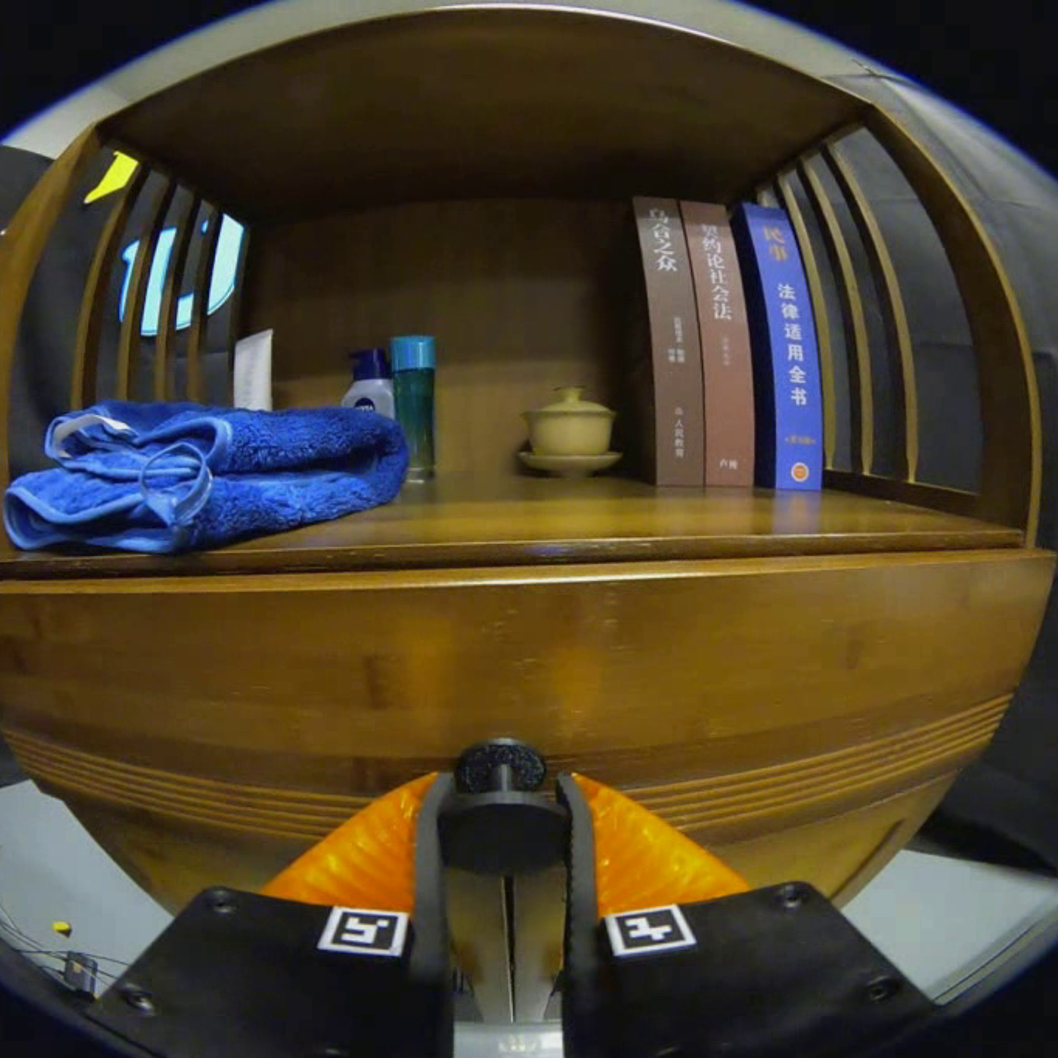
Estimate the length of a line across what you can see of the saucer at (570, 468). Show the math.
True size ≈ 6.9 cm
Edge pixels: (525, 463), (611, 463)
Size in pixels = 611 - 525 = 86 px
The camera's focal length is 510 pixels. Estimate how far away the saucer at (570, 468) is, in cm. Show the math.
Distance from the camera = focal length · true size / size in pixels = 510 · 6.9 / 86 = 40.9 cm
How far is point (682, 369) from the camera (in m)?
0.30
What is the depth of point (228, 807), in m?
0.15
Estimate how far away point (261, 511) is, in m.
0.17
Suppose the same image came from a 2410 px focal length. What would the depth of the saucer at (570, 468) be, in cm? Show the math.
Distance from the camera = focal length · true size / size in pixels = 2410 · 6.9 / 86 = 193.4 cm
